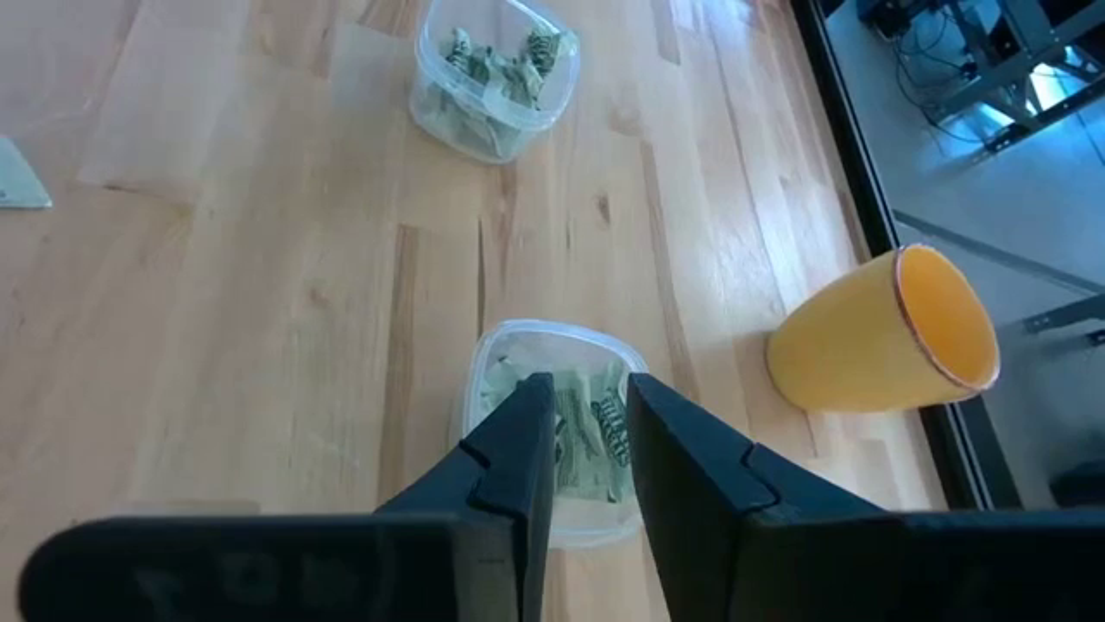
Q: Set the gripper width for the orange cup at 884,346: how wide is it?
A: 8.0cm
